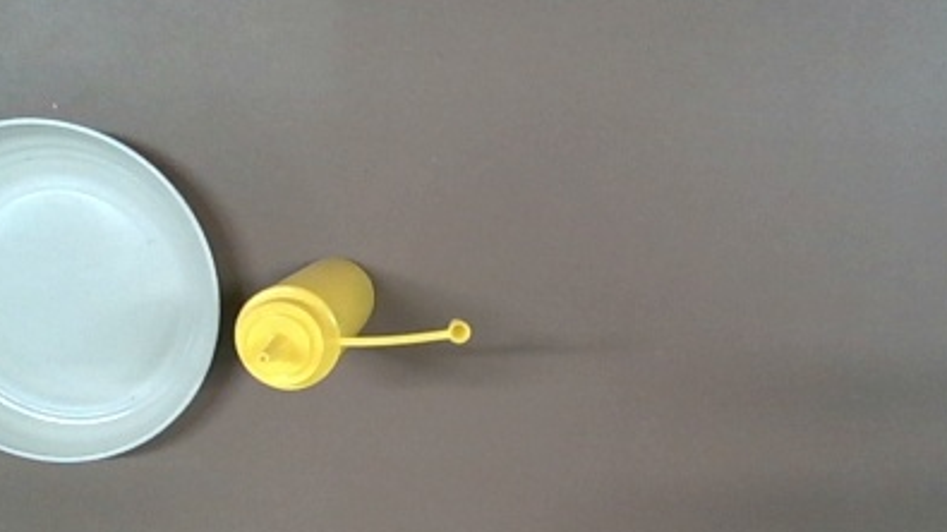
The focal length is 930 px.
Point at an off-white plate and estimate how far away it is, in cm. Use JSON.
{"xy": [46, 295], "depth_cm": 54.5}
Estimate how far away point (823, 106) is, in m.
0.527
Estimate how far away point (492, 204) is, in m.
0.539
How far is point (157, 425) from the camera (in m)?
0.544
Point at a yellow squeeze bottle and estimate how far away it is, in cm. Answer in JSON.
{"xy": [298, 327], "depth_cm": 40.3}
